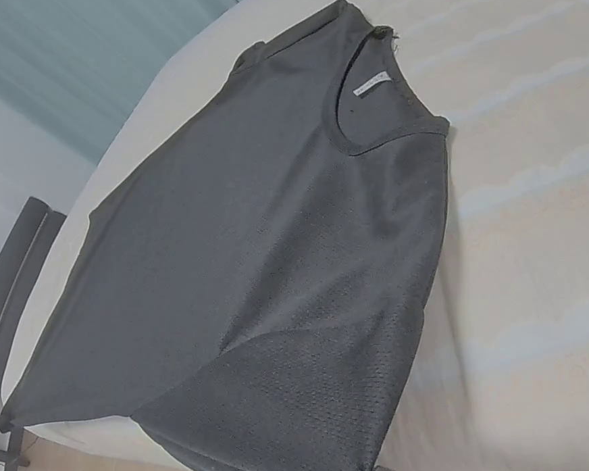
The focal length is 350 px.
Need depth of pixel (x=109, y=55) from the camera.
approx. 71.9 in
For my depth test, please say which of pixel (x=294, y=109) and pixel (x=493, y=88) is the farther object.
pixel (x=294, y=109)
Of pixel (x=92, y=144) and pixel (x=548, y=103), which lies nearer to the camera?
pixel (x=548, y=103)
